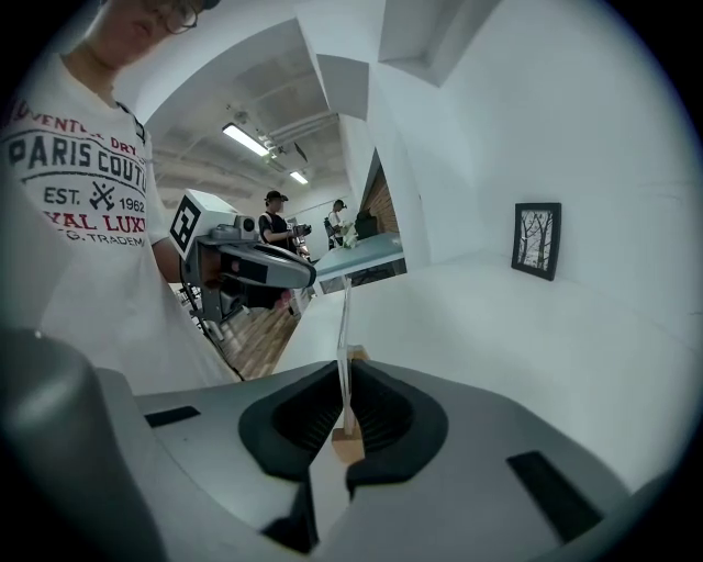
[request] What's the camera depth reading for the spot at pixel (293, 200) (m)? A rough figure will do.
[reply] 4.0 metres
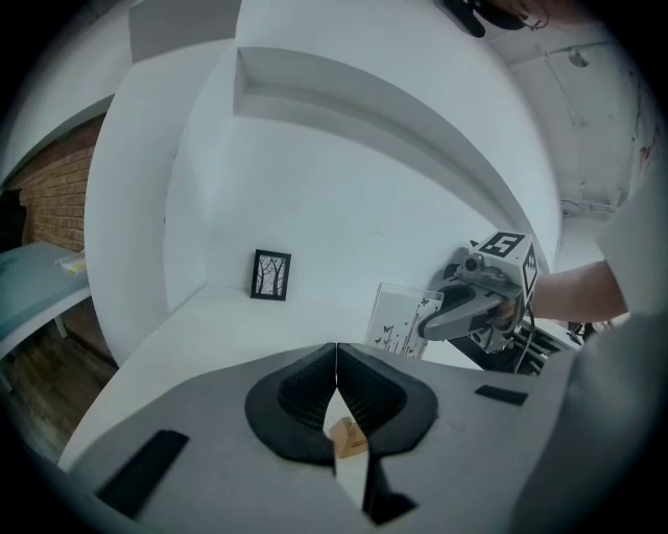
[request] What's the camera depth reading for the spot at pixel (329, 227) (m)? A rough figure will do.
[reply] 0.5 metres
